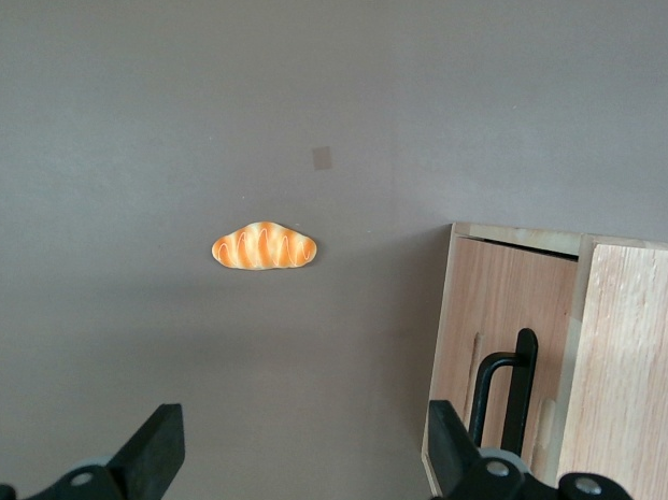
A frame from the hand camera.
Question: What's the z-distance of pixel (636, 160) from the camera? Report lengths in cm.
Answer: Approx. 55.4 centimeters.

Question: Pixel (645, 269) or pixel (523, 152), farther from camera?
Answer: Pixel (523, 152).

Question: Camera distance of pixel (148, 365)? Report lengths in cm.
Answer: Approx. 59.4 centimeters.

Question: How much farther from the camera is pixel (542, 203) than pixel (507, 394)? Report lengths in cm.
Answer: Approx. 20.3 centimeters.

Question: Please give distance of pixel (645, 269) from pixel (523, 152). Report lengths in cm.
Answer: Approx. 35.5 centimeters.

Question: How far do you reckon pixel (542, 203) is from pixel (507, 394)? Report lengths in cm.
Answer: Approx. 30.6 centimeters.

